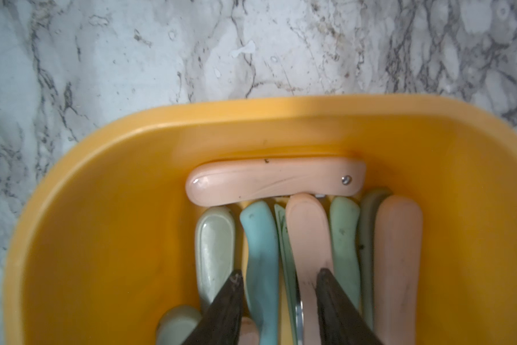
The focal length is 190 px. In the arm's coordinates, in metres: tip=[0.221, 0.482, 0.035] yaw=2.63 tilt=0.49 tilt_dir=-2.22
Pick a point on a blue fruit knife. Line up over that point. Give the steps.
Blue fruit knife: at (261, 254)
Where the gripper would land: (274, 270)
Offset right in the image ≈ -0.007 m
Offset up in the image ≈ 0.009 m
Image right, in the arm's axes = (cos(yaw), sin(yaw)) = (cos(2.63), sin(2.63)) = (-0.872, 0.490)
Image up, in the arm's axes = (-sin(yaw), cos(yaw)) = (-0.490, -0.872)
Move = offset right × image right + offset up × image up = -0.007 × (-0.872, 0.490) + 0.009 × (-0.490, -0.872) = (0.002, -0.011) m
Goal = tip + move = (0.221, 0.482) + (0.002, -0.011) = (0.223, 0.471) m
Length of the move = √(0.002² + (-0.011)²) = 0.011 m
Lined up before the move (within 0.02 m)? 0.011 < 0.02, so yes
